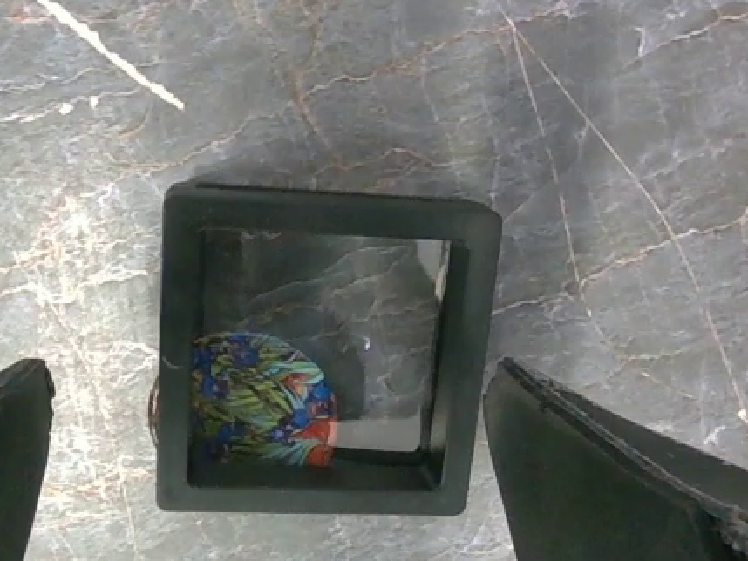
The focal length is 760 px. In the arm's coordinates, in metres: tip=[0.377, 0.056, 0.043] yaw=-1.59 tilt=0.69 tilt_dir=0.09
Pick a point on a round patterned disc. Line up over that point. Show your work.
Round patterned disc: pixel (260, 399)
Where the gripper would land: (276, 344)
Error right in the image ≈ -0.004 m
Error up in the image ≈ -0.012 m
Image right, in the arm's axes = (cos(yaw), sin(yaw)) = (cos(-1.59), sin(-1.59)) = (-0.019, -1.000)
Image up, in the arm's axes = (-sin(yaw), cos(yaw)) = (1.000, -0.019)
Move = error right × image right + error up × image up = -0.004 × (-0.019, -1.000) + (-0.012) × (1.000, -0.019) = (-0.012, 0.004) m
New position = tip + move = (0.377, 0.056) + (-0.012, 0.004) = (0.365, 0.060) m
Distance to move = √((-0.012)² + 0.004²) = 0.013 m
Lined up to begin with (within 0.02 m)? 0.013 < 0.02, so yes
